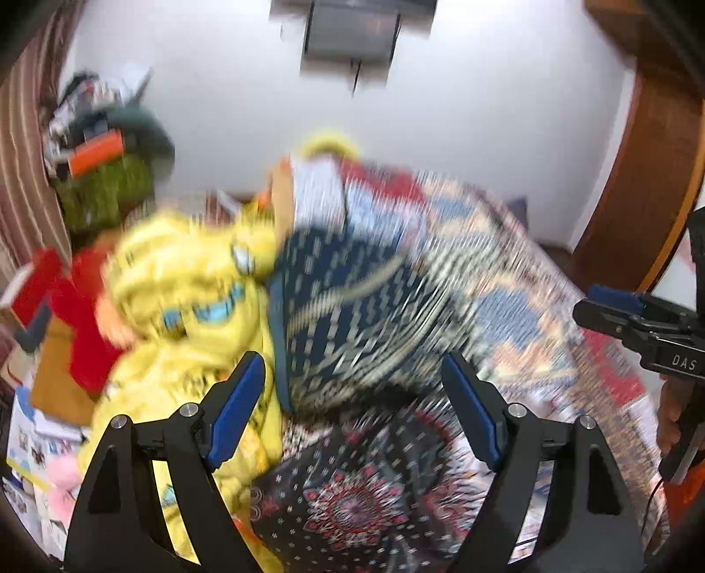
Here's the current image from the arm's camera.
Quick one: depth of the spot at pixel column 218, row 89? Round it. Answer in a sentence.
The distance from the camera to the spot at pixel column 218, row 89 comes out to 90 cm.
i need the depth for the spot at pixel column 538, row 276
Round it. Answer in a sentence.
The estimated depth of the spot at pixel column 538, row 276 from the camera is 56 cm.
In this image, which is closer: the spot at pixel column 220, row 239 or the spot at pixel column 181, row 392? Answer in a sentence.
Between the spot at pixel column 181, row 392 and the spot at pixel column 220, row 239, the nearer to the camera turns out to be the spot at pixel column 181, row 392.
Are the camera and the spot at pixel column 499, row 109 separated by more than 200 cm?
No.
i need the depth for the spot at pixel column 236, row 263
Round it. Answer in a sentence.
From the lens, the spot at pixel column 236, row 263 is about 32 cm away.
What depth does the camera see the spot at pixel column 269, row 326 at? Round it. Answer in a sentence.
The image puts the spot at pixel column 269, row 326 at a depth of 33 cm.
